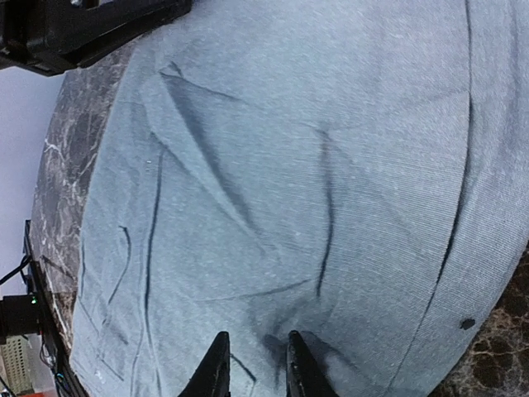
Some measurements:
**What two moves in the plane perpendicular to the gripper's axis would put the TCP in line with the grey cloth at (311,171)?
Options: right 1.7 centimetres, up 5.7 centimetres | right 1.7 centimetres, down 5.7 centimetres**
right 1.7 centimetres, up 5.7 centimetres

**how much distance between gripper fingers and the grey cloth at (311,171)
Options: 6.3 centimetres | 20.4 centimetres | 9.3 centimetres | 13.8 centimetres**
6.3 centimetres

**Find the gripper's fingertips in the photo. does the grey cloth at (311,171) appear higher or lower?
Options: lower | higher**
higher

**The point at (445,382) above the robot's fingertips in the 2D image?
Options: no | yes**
no

